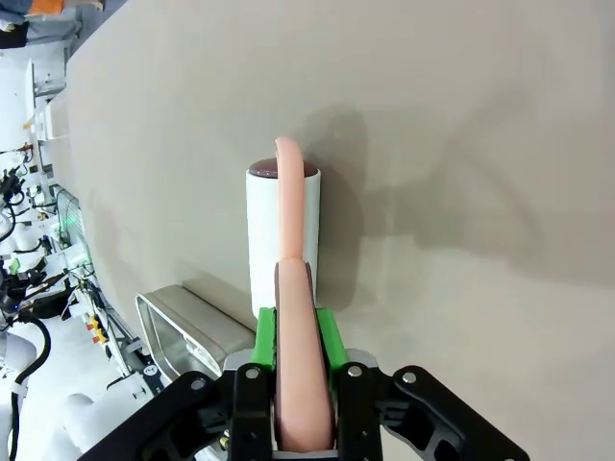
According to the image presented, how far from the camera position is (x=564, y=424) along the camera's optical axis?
14.5 centimetres

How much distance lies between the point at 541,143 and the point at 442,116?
0.050 metres

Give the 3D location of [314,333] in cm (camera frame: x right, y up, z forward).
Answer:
(0.2, -3.6, 12.5)

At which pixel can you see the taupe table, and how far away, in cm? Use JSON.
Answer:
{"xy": [461, 144], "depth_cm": 15.2}

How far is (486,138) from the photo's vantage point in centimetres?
14.3

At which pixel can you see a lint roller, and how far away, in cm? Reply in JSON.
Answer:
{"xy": [282, 230], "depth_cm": 16.9}

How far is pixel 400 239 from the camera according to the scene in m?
0.192

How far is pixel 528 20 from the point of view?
0.357 ft

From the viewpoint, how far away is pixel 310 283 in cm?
15.6

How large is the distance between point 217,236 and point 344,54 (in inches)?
8.02

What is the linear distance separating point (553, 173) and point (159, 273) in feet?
1.505

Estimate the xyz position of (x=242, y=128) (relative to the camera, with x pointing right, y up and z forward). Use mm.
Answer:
(-49, 82, 250)

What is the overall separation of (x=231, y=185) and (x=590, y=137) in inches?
9.91

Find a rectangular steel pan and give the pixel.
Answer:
[178,331]

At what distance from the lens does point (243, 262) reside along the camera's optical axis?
30.3cm

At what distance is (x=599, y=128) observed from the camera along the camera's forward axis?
0.105 metres

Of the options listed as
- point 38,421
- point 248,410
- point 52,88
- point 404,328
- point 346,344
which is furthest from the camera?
point 52,88

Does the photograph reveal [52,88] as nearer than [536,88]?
No

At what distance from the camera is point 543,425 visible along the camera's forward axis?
0.510ft

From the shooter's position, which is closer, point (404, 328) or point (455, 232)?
point (455, 232)
